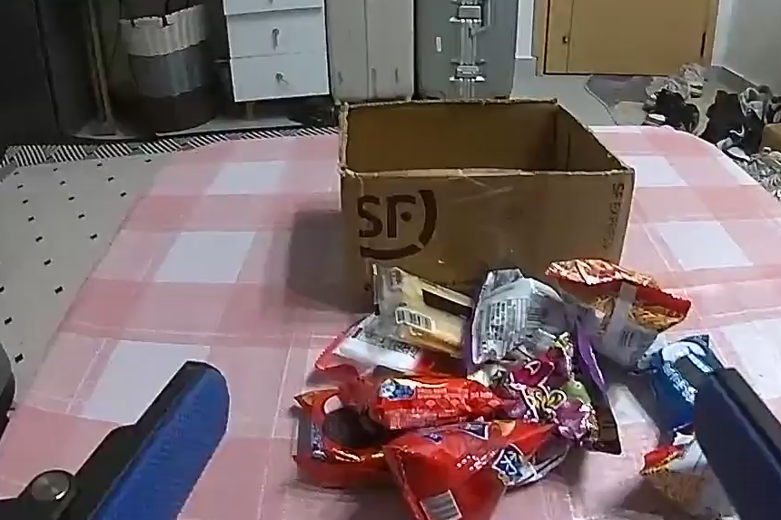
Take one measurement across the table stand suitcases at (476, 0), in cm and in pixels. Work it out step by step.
True size: about 45.7 cm
Opposite edges: (415, 0), (519, 0)
Size in the image = 519 - 415 = 104 px
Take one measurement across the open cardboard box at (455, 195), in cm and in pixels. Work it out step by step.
True size: about 25.3 cm
Opposite edges: (341, 202), (633, 186)
Size in the image = sqrt((633 - 341)^2 + (202 - 186)^2) = 292 px
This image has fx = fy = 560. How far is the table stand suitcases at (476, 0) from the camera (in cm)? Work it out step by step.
Distance = focal length * true size / size in the image = 560 * 45.7 / 104 = 246.1 cm
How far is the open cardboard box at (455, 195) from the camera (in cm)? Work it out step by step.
Distance = focal length * true size / size in the image = 560 * 25.3 / 292 = 48.5 cm
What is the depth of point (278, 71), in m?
2.37
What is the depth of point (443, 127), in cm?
63.9
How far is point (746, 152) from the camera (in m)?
2.20
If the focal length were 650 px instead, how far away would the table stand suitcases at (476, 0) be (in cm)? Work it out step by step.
Distance = focal length * true size / size in the image = 650 * 45.7 / 104 = 285.6 cm
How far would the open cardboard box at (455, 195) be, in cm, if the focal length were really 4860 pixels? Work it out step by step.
Distance = focal length * true size / size in the image = 4860 * 25.3 / 292 = 421.1 cm
